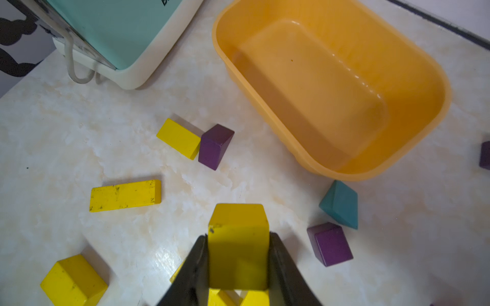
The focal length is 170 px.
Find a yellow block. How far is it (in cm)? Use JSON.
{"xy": [142, 193], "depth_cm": 22.1}
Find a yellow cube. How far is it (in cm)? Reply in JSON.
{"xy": [239, 224], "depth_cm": 8.5}
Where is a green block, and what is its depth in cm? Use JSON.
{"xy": [339, 202], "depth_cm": 18.4}
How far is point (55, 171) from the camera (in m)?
0.258
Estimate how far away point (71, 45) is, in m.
0.200
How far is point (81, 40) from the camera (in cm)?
20.0
